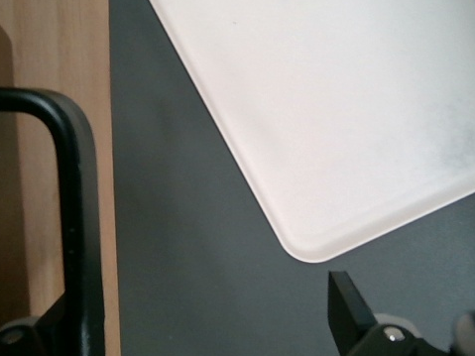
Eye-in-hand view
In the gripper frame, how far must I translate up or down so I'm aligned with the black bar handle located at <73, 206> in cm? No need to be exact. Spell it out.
up four centimetres
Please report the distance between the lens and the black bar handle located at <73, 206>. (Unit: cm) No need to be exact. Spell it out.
eleven centimetres
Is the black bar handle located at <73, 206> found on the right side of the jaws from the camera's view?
no
